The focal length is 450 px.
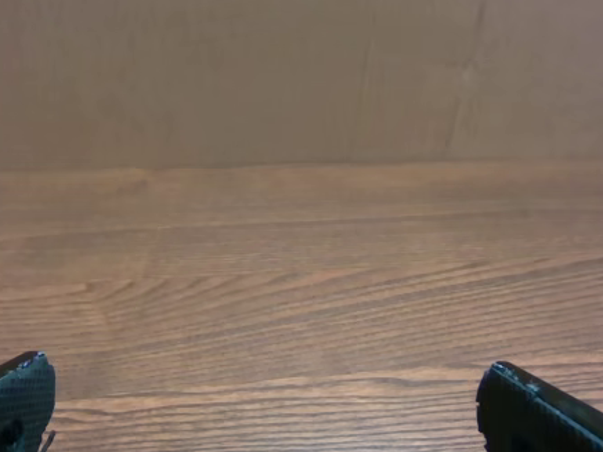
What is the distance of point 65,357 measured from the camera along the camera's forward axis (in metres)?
0.303

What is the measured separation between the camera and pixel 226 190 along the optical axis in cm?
54.4

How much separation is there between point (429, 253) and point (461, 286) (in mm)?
54

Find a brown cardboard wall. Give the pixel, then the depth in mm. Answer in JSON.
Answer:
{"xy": [268, 67], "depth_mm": 551}

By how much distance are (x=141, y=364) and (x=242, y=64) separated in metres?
0.380

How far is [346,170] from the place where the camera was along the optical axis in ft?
2.030

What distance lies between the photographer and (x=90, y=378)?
0.290 m

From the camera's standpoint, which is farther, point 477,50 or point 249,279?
point 477,50

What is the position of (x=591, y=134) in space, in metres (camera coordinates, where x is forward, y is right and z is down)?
(0.710, 0.441, -0.140)

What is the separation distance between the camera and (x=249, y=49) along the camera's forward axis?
53.5 centimetres

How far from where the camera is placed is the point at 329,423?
0.279 metres

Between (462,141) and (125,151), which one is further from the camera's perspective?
(462,141)

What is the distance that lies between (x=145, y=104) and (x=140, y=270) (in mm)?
247

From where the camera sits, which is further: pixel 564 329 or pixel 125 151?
pixel 125 151

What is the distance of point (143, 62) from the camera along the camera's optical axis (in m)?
0.516

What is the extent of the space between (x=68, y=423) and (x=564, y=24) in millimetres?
706

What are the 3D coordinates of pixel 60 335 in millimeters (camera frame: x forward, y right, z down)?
(320, -178, 81)

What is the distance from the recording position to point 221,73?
0.543 metres
